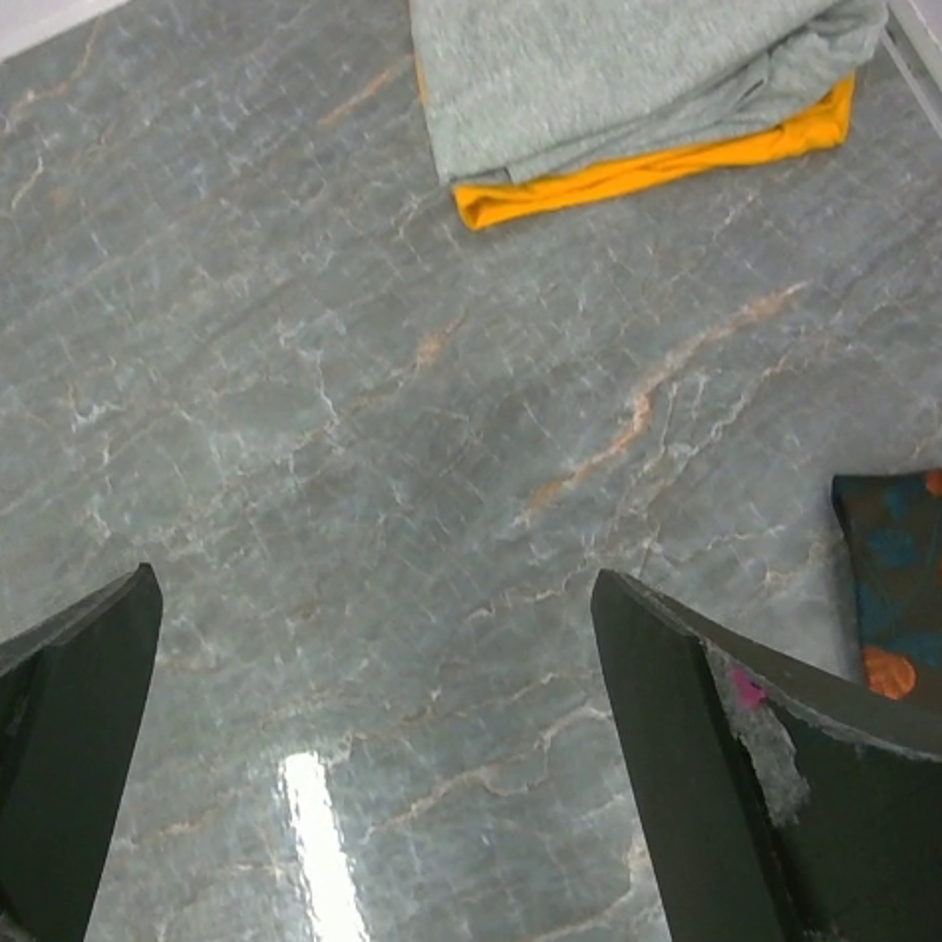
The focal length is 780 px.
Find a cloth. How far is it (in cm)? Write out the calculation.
Position in the image: (817, 128)
Opposite edges: (461, 217), (850, 109)
Apparent size = sqrt((850 - 461)^2 + (217 - 109)^2) = 404 px
True size: about 19.5 cm
Depth = focal length * true size / apparent size = 780 * 19.5 / 404 = 37.6 cm
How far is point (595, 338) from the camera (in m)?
0.392
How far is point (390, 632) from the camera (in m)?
0.382
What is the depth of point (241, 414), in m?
0.433
